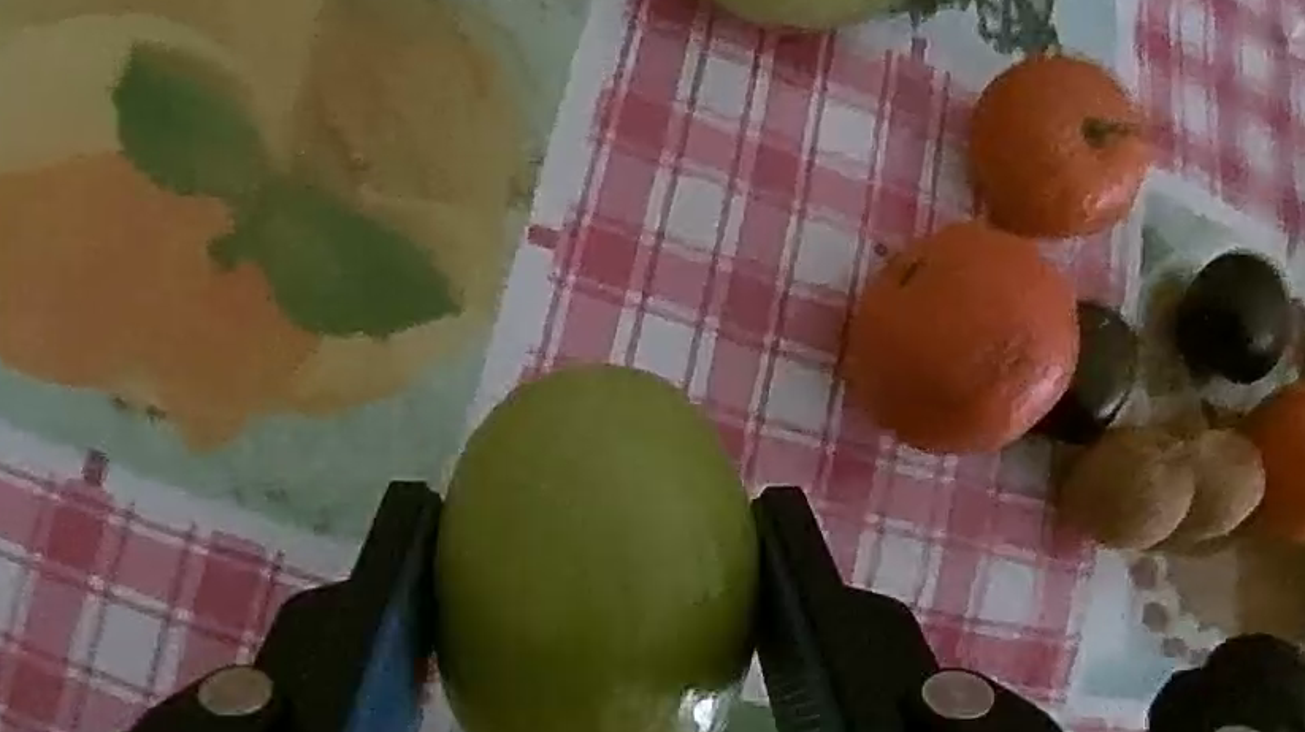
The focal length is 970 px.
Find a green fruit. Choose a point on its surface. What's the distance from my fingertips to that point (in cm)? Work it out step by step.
Where the fingertips would meet: pixel (580, 503), depth ~ 13.1 cm
Green fruit: pixel (597, 556), depth ~ 10.1 cm
Forward = object depth - fingertip depth = 10.1 - 13.1 = -3.0 cm
Right of the fingertips ~ 0.2 cm
Down from the fingertips ~ -0.2 cm
Total distance = sqrt(forward**2 + right**2 + down**2) = sqrt((-3.0)**2 + 0.2**2 + (-0.2)**2) = 3.0 cm
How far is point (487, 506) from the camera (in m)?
0.11
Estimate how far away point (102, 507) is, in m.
0.14
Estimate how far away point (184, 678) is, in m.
0.14
